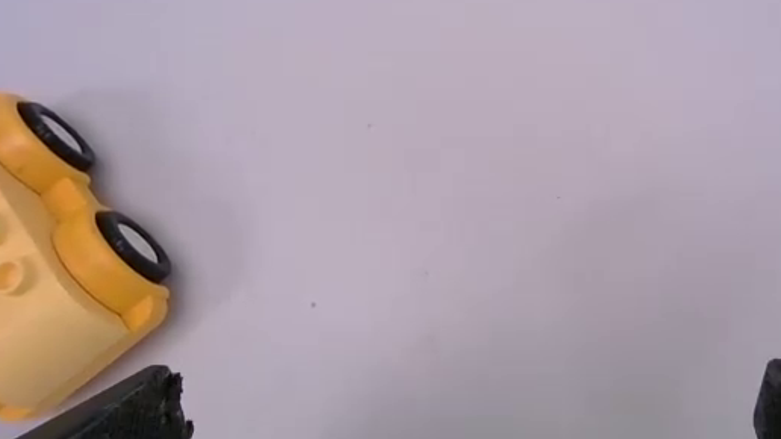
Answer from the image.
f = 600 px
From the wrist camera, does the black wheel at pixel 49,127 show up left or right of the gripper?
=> left
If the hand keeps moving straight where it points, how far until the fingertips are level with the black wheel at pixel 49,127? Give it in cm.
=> 9.9 cm
